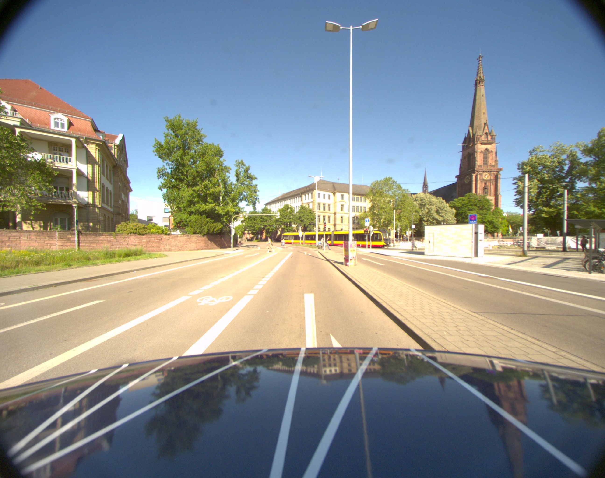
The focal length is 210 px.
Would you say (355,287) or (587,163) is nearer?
(355,287)

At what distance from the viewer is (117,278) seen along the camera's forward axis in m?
10.3

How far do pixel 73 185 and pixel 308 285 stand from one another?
1520 inches

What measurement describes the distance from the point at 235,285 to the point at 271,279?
1477 mm

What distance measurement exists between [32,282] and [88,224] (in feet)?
92.5

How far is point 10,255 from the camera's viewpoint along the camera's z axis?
11678 millimetres

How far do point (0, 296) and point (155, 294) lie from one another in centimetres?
454

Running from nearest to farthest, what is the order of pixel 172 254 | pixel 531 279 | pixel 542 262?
pixel 531 279 → pixel 542 262 → pixel 172 254

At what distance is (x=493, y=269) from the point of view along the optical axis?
37.6 ft

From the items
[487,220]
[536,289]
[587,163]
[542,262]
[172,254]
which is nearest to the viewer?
[536,289]

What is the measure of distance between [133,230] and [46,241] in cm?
619

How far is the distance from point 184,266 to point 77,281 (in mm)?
5605

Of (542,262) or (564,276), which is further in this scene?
(542,262)

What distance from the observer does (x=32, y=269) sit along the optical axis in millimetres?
10861

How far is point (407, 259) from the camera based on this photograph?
56.6 ft

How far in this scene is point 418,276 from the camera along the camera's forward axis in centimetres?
932

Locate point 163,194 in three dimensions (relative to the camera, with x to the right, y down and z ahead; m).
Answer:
(-22.57, -7.59, 34.08)

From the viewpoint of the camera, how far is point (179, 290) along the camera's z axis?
749 cm

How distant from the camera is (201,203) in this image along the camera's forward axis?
1454 inches

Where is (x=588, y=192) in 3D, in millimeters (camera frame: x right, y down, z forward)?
(45910, -7896, 34216)

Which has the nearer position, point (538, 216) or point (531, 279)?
point (531, 279)

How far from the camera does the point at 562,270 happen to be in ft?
37.6

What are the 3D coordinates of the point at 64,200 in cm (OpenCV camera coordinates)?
(-2933, -496, 2606)
